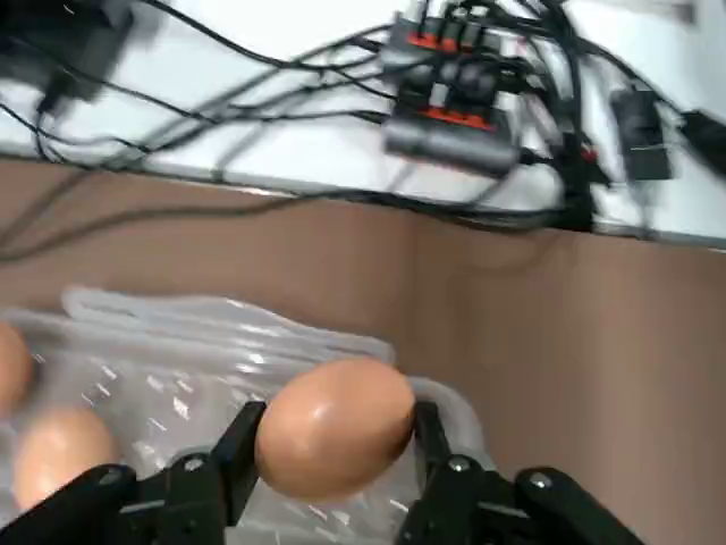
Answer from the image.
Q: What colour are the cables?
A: Black
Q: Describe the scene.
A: A black two-fingered gripper holds a brown egg above a clear plastic container, with more eggs at the left. Behind it is a brown surface, and a tangle of black cables and plugs lies on a white surface at the top.
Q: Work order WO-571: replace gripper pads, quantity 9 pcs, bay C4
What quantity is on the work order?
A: 9 pcs
Q: Range to the point at (452,139)? Round it.
A: 0.31 m
Q: Tell me the distance from the viewpoint to the point at (457,350). Round it.
A: 0.29 m
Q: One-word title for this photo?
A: Gripping
Q: In this image, which is closer: the point at (520,412) or the point at (354,153)?
A: the point at (520,412)
